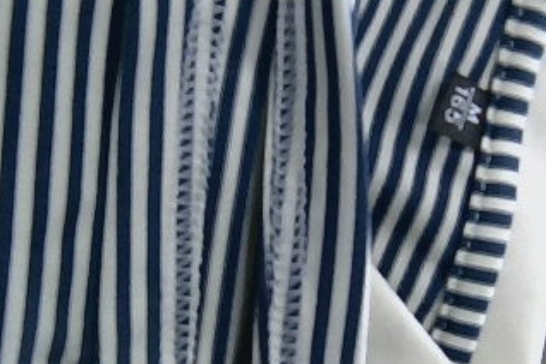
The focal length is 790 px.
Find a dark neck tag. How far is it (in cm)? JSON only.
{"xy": [461, 103], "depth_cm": 17.9}
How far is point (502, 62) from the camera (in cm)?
18.2
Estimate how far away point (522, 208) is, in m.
0.19
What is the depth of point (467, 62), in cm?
18.0
